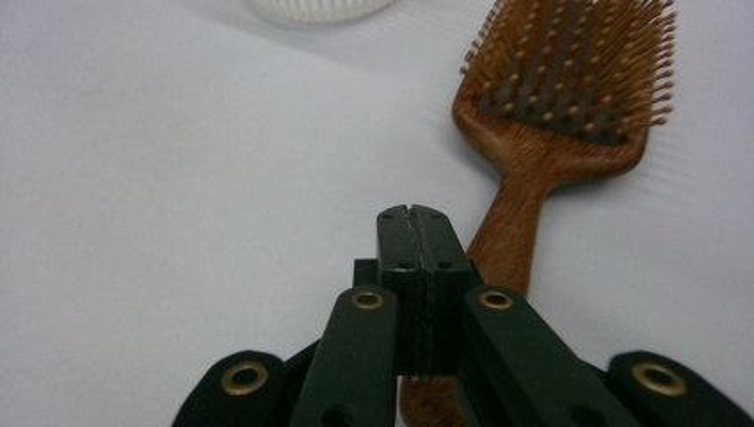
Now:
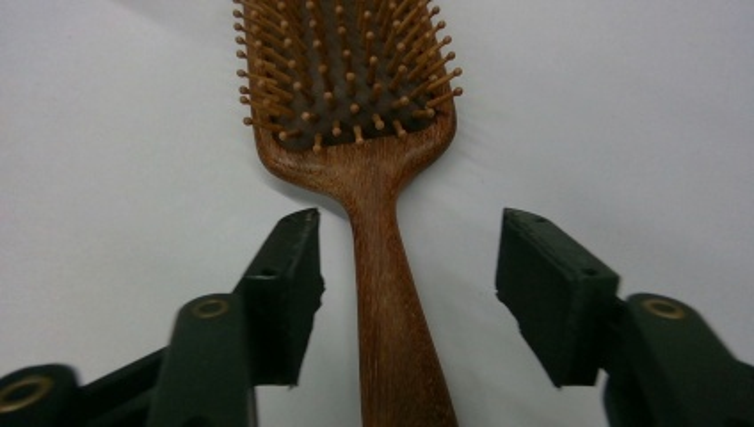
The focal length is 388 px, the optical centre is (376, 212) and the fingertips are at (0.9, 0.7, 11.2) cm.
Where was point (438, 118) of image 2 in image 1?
[625, 142]
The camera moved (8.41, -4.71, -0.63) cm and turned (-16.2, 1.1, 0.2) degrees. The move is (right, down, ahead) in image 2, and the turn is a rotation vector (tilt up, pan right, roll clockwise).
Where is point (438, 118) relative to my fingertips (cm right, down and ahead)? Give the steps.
Match in image 1: (625, 142)
Lens distortion: small
Corrected for the turn = (625, 142) rotated by (16.2, -1.1, -0.2) degrees = (638, 20)
Parallax in x = 638 − 438 = 200 px
Pixels from centre = 638 − 376 = 262 px
Depth = (focal length × move right − pixels from centre × move ahead) / parallax = (388 × 8.41 − 262 × (-0.63)) / 200 = (3263.08 − (-165.06)) / 200 = 3428.14 / 200 = 17.1 cm
Right of the camera = (x − centre x) × depth / focal length = (438 − 376) × 17.1 / 388 = 2.7 cm
Down from the camera = (y − centre y) × depth / focal length = (118 − 212) × 17.1 / 388 = -4.1 cm
From the fingertips = (right, down, depth) − fingertips = (2.7, -4.1, 17.1) − (0.9, 0.7, 11.2) = (1.8, -4.8, 5.9) cm
Between the fingers? no
